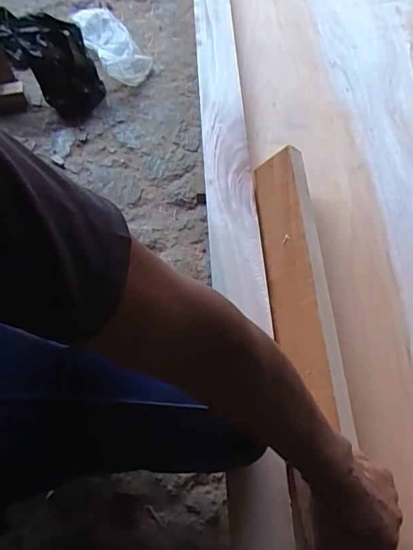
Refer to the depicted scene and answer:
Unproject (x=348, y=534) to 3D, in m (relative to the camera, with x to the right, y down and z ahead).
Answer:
(0.136, 0.248, 0.441)

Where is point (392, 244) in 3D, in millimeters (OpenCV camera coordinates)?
(280, -47, 706)

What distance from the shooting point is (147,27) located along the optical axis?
1100 mm

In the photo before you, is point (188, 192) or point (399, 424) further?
point (188, 192)

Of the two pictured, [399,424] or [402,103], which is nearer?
[399,424]

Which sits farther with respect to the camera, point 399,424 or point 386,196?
point 386,196

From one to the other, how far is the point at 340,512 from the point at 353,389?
20.4cm

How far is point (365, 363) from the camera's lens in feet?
2.073

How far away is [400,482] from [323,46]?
0.820 metres

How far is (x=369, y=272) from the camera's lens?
27.79 inches

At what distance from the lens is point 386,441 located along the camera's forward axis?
0.576 meters

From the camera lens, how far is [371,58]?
0.941 meters

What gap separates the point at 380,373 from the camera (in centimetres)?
62.0

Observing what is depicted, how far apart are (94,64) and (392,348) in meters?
0.820

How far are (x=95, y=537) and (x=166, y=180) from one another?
601mm

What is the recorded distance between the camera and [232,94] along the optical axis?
33.45 inches

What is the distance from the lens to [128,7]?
1.138m

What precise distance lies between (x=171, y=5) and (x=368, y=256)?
816 mm

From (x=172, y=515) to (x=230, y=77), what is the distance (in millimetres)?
734

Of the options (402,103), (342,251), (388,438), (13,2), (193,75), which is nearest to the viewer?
(388,438)

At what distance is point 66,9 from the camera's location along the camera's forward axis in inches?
45.87

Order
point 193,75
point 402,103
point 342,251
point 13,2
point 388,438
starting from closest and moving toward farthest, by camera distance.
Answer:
point 388,438 → point 342,251 → point 402,103 → point 193,75 → point 13,2

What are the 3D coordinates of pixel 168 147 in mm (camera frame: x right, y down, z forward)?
(-74, -252, 932)
